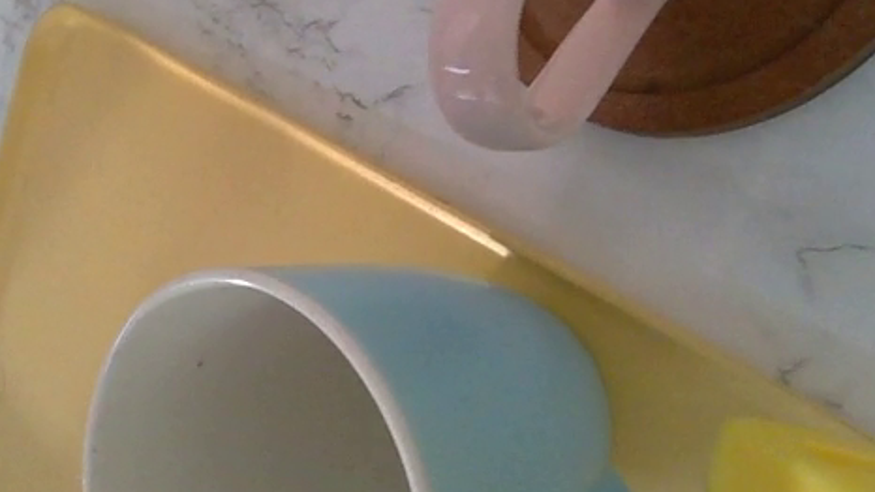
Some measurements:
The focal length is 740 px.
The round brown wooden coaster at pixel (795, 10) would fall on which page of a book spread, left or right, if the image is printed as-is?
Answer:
right
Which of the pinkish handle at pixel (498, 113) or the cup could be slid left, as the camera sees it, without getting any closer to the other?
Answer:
the cup
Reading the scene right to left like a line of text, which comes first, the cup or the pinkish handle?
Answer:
the pinkish handle
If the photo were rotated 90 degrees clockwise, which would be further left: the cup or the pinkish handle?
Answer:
the cup
